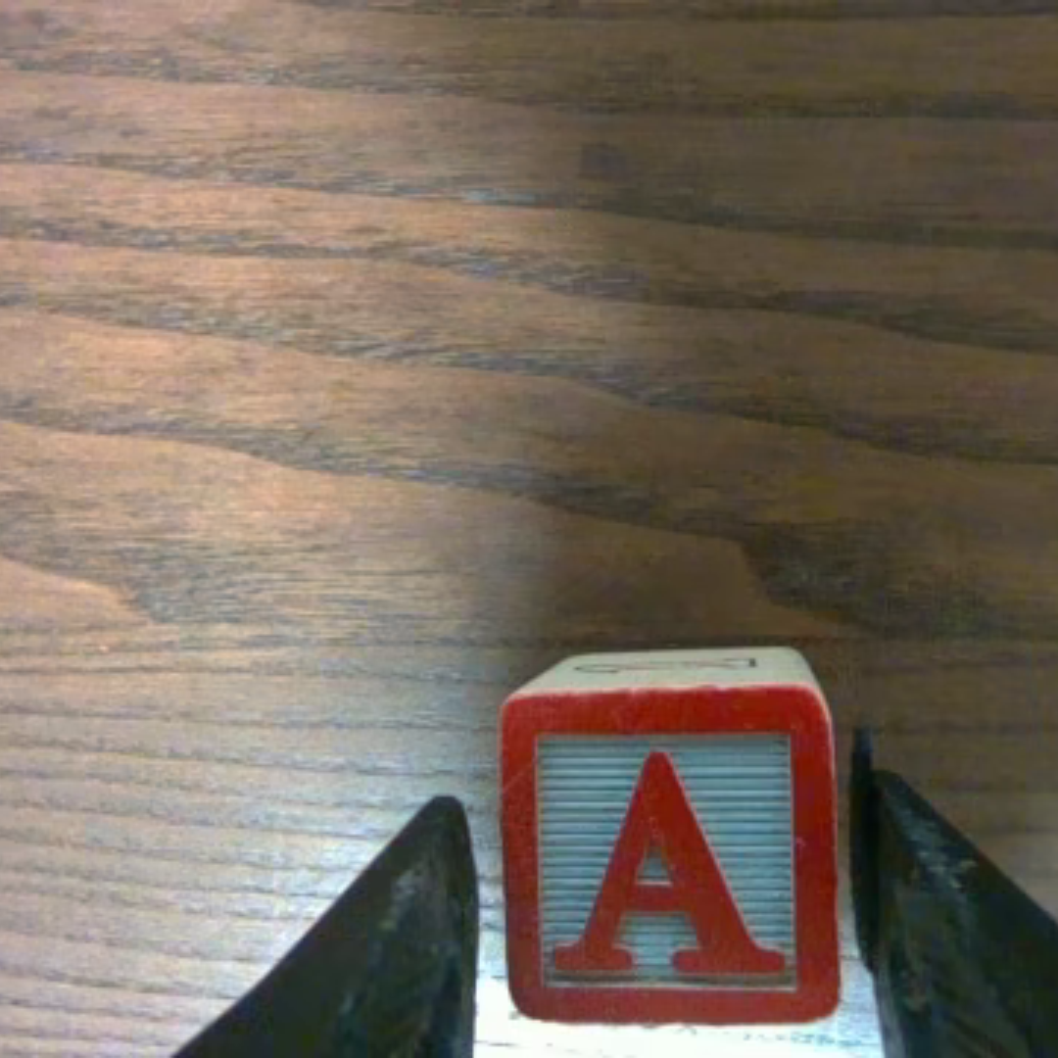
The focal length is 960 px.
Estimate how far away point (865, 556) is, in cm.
11.2
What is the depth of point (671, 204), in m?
0.116
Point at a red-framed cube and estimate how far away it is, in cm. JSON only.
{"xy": [665, 747], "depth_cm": 8.4}
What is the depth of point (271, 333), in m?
0.120
